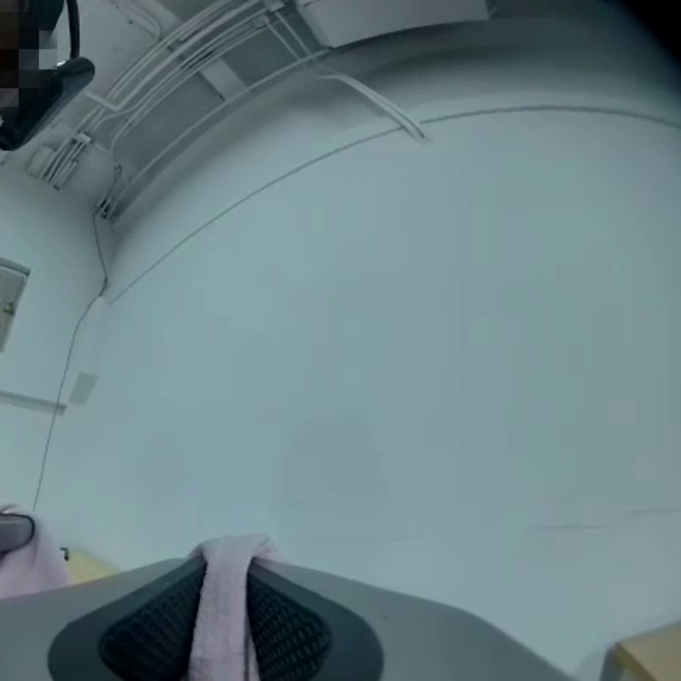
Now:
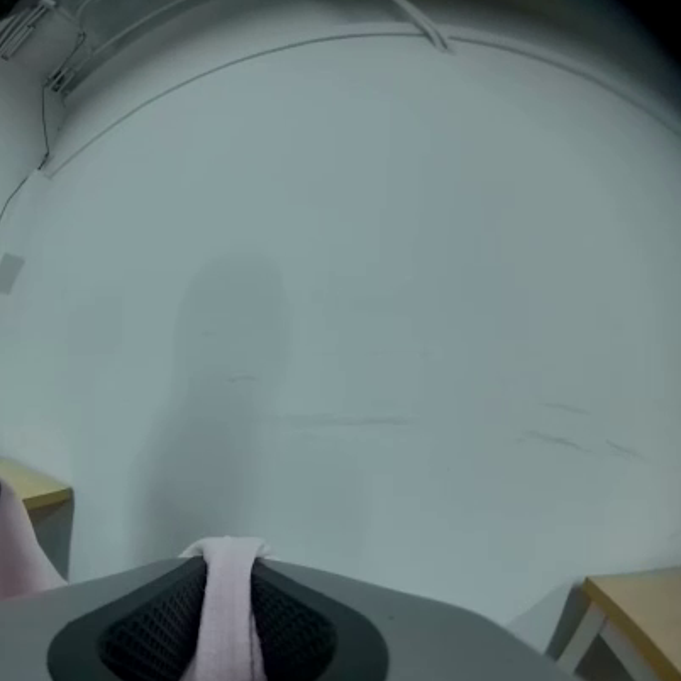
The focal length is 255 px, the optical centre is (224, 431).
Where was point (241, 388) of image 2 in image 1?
[296, 513]
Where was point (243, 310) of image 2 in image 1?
[293, 448]
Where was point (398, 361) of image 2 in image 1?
[424, 486]
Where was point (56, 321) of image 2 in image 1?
[137, 441]
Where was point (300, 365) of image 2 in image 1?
[343, 494]
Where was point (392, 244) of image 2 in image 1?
[409, 381]
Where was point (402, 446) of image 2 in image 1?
[432, 556]
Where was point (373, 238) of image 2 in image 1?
[393, 377]
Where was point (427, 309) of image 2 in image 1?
[445, 436]
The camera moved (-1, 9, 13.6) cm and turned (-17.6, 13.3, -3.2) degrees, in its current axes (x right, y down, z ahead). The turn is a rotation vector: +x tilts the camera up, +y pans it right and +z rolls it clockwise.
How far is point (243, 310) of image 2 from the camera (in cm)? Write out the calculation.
In image 1: (293, 448)
Lens distortion: too large to triangulate
Depth: about 44.9 cm
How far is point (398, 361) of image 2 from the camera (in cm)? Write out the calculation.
In image 1: (424, 486)
Lens distortion: too large to triangulate
Depth: about 34.5 cm
